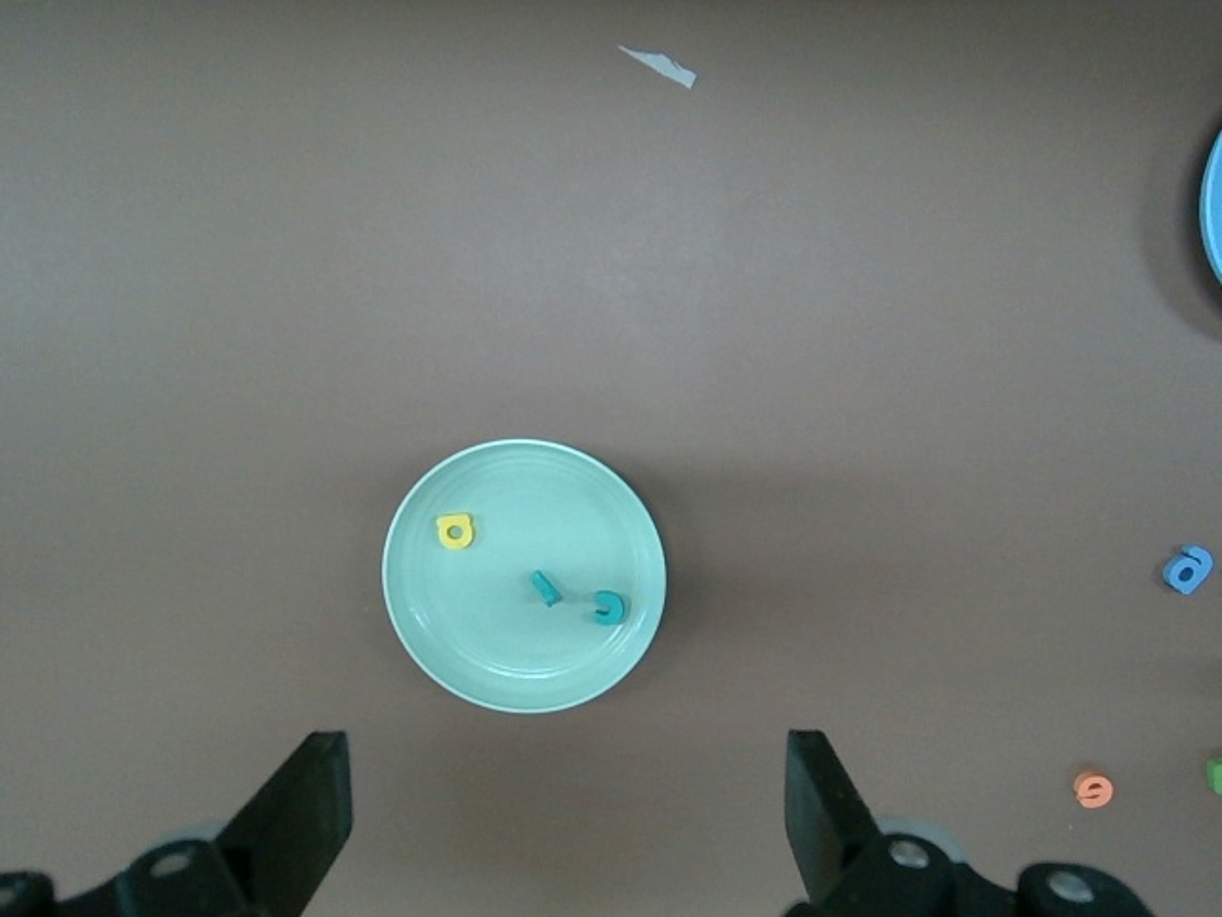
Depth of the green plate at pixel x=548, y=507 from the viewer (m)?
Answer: Around 0.525m
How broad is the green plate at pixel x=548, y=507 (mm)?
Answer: Around 196mm
